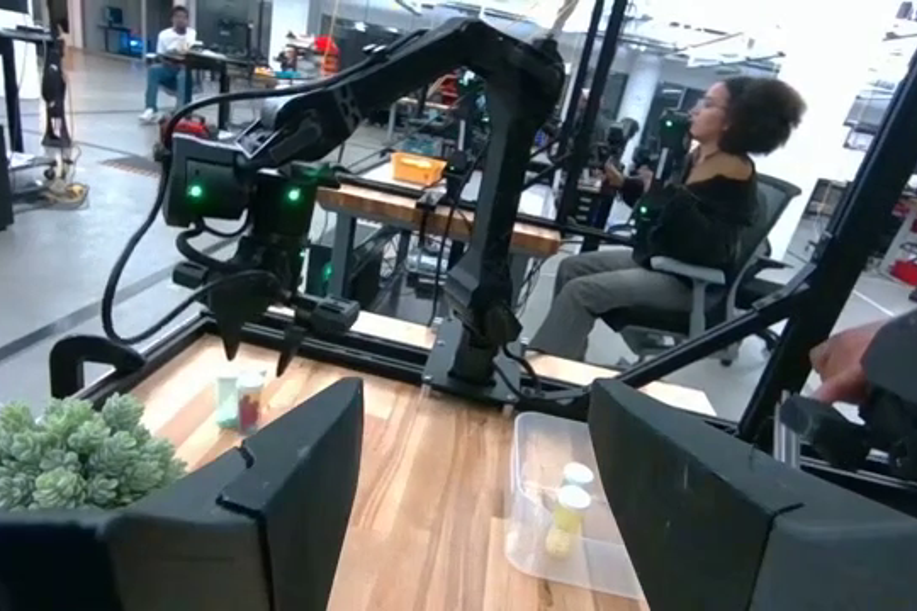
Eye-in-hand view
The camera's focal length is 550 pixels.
end effector approach offset of the small bottle at column 574, row 499:
28 centimetres.
lateral correction for the small bottle at column 574, row 499:
Right: 10 centimetres.
tool-frame up/down offset to the small bottle at column 574, row 499:
Down: 25 centimetres.
